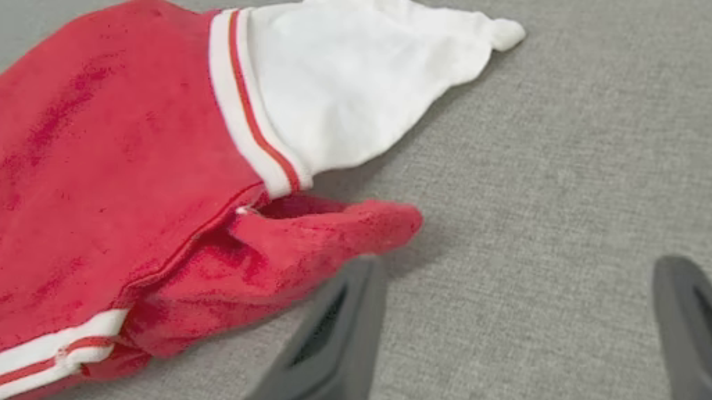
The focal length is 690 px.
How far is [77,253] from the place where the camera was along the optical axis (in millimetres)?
259

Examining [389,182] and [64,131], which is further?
[64,131]

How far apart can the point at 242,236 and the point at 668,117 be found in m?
0.152

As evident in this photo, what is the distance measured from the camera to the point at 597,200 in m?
0.218

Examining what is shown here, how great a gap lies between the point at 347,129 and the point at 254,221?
6.1cm

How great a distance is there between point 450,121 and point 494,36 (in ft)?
0.144

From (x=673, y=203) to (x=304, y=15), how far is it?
0.626 ft

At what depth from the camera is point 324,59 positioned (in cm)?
30.3

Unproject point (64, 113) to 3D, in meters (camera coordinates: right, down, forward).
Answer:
(-0.115, -0.035, 0.309)

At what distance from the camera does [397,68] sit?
0.288 meters

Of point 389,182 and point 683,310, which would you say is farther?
point 389,182

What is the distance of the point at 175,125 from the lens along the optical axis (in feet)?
0.933

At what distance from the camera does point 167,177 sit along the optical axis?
0.264 meters

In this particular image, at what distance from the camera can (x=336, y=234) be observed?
21.8cm

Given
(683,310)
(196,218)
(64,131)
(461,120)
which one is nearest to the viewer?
(683,310)

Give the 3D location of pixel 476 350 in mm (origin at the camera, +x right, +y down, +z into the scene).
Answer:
(37, 46, 205)

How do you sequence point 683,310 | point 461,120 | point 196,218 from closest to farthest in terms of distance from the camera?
1. point 683,310
2. point 196,218
3. point 461,120

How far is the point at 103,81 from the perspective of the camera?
0.314 metres

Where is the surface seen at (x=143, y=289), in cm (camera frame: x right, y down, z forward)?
(-6.6, 2.9, 23.7)

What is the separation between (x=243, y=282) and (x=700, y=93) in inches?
6.71

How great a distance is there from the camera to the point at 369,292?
0.329ft

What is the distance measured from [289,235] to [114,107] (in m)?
0.118

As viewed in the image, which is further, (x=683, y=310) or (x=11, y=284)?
(x=11, y=284)
